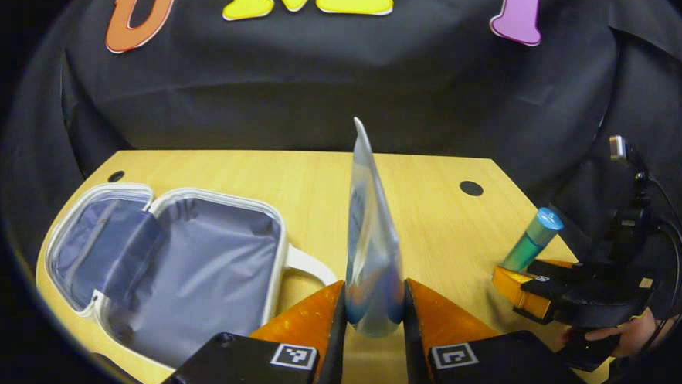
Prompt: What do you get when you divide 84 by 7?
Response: Dividing 84 by 7 gives 12.

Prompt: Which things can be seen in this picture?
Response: An open lined case, a shiny packet, a blue-green cylindrical item, orange-and-black grippers, a wooden table, a dark cloth backdrop and some colourful letters are in view.

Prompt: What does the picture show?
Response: It shows a gripper holding a shiny packet over a wooden table, near an open lined case and another gripper holding a small cylinder.

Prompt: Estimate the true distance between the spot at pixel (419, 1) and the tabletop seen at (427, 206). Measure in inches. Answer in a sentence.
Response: That's roughly 17.5in.

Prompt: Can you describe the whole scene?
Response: A gripper with orange fingers holds a shiny, thin packet upright above a light wooden table. An open case with a grey lining lies on the left, while a second gripper on the right holds a blue-green cylinder. Black fabric hangs behind the table, with colourful letters along the top.

